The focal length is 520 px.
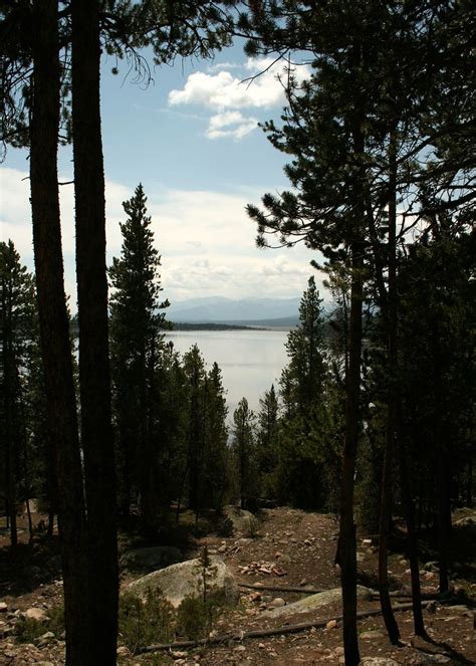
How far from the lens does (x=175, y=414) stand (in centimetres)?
2378

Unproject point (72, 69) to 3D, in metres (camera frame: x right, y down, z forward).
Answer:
(-1.62, -2.58, 5.09)

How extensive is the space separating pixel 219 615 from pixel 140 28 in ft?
36.0

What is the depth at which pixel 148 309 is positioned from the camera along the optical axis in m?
23.2

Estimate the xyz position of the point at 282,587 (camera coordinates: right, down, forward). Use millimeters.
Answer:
(1351, 7682, 15703)

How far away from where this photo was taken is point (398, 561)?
55.9 feet

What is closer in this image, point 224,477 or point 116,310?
point 116,310

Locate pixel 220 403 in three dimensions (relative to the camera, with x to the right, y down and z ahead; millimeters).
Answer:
(-1163, 4653, 34375)

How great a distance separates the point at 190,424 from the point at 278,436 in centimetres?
579

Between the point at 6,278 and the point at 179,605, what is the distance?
13684 mm

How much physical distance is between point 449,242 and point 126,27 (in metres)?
4.50

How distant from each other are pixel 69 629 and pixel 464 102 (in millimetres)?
6533

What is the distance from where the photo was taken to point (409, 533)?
30.6ft

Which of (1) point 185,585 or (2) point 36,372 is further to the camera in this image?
(2) point 36,372

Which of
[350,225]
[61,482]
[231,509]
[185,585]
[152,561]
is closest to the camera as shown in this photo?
[61,482]

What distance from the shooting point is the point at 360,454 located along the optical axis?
19.3 m

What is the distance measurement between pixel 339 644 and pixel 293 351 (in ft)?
86.4

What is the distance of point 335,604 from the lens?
39.4ft

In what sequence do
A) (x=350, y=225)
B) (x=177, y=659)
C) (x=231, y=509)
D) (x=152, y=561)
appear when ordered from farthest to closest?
(x=231, y=509), (x=152, y=561), (x=177, y=659), (x=350, y=225)

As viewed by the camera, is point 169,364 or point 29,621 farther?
point 169,364

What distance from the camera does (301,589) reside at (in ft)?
50.0

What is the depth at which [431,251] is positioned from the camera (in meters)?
5.70

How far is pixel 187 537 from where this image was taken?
23391 millimetres
